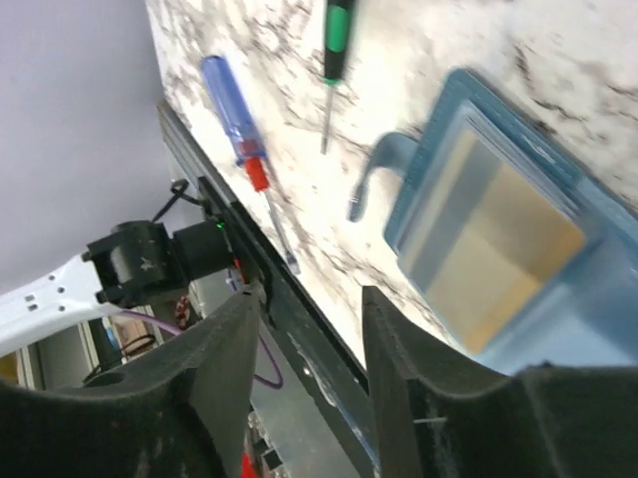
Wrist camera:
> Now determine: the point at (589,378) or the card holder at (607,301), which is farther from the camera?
the card holder at (607,301)
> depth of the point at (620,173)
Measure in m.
0.119 m
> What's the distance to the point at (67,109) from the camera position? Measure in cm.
61.4 cm
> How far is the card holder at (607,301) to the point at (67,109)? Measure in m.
0.689 m
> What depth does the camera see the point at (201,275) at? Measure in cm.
50.6 cm
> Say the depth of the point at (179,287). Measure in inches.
18.9 in
